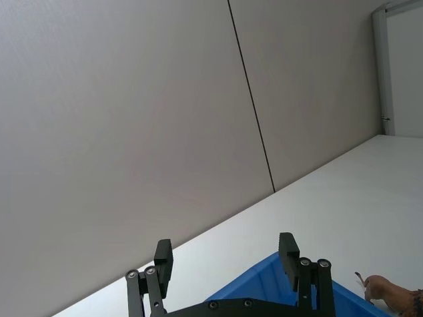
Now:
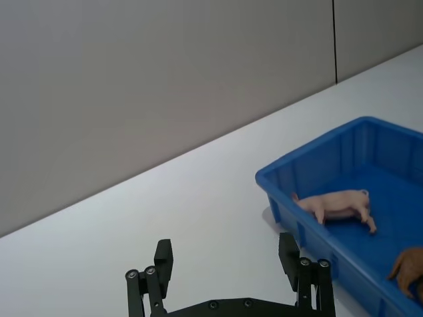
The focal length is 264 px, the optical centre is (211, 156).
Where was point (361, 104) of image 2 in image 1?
[293, 217]
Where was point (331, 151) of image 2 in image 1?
[251, 291]
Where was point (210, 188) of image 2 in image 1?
out of view
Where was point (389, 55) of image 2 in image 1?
[318, 164]
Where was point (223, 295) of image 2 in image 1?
out of view
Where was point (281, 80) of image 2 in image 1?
[221, 195]
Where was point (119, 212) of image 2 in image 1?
out of view
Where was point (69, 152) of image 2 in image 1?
out of view
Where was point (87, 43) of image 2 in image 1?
[24, 182]
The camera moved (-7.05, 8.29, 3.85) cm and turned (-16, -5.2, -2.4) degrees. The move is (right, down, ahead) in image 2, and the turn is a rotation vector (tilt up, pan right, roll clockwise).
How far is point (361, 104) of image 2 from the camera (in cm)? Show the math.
In image 1: (293, 217)
Lens distortion: small
Corrected for the turn = (293, 217) rotated by (16, 5.2, 2.4) degrees = (316, 147)
Shift in x = 316 − 361 = -45 px
Pixels from centre = 316 − 211 = 105 px
Depth = (focal length × move right − pixels from centre × move ahead) / shift = (264 × (-7.05) − 105 × 3.85) / (-45) = (-1861.2 − 404.25) / (-45) = -2265.45 / (-45) = 50.3 cm
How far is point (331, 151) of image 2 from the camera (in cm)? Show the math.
In image 1: (251, 291)
Lens distortion: small
Corrected for the turn = (251, 291) rotated by (16, 5.2, 2.4) degrees = (267, 211)
Shift in x = 267 − 331 = -64 px
Pixels from centre = 267 − 211 = 56 px
Depth = (focal length × move right − pixels from centre × move ahead) / shift = (264 × (-7.05) − 56 × 3.85) / (-64) = (-1861.2 − 215.6) / (-64) = -2076.8 / (-64) = 32.5 cm
